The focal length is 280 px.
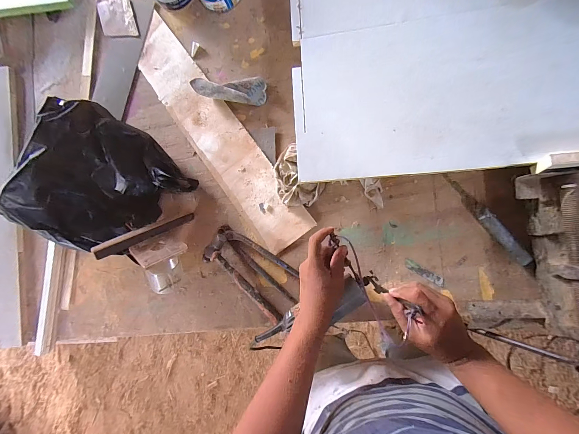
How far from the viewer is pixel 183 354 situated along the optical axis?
144.7 centimetres

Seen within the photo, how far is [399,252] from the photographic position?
1.859 ft

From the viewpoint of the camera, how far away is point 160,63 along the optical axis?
2.207ft

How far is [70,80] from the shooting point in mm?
716

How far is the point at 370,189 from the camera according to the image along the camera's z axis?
0.570 meters

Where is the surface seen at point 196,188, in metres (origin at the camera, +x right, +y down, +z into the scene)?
(-0.215, -0.065, 0.645)

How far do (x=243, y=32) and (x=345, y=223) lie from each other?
1.624ft

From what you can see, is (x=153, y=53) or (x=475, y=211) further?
(x=153, y=53)

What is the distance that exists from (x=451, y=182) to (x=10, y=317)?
109.5 cm

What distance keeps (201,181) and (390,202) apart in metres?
0.419

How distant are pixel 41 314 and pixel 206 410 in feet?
3.371

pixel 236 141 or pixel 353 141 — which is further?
pixel 236 141

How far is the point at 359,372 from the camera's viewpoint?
0.553 m

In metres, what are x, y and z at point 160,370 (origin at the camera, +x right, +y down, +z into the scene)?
(-0.675, 0.803, 1.461)

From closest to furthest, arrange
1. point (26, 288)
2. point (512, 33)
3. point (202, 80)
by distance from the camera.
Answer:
point (512, 33) < point (202, 80) < point (26, 288)

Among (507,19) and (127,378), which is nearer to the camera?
(507,19)

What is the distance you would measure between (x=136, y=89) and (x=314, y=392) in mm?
805

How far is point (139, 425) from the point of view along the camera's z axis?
4.729 feet

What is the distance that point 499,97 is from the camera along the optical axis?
1.579ft

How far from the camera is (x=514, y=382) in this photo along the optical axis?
0.361 metres

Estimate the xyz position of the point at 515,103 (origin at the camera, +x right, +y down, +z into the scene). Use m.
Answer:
(0.384, -0.194, 0.477)

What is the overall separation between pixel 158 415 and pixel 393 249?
5.094ft

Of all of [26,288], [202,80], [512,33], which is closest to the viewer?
[512,33]
